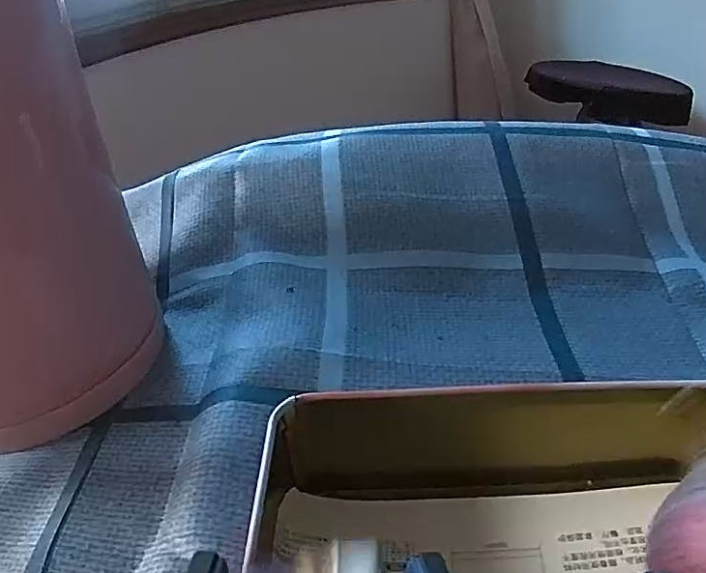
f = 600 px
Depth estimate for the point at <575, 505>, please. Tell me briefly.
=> The point at <575, 505> sits about 7.1 inches away.
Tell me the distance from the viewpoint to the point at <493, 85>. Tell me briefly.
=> It's about 91.7 inches away.
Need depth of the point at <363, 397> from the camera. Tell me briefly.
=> About 6.8 inches.
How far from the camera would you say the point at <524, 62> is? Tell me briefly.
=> Estimated at 97.0 inches.
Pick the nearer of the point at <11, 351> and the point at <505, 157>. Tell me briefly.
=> That's the point at <11, 351>.
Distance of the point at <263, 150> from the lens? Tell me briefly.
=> Somewhere near 14.5 inches.
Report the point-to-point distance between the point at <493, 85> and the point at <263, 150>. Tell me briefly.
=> ~86.5 inches
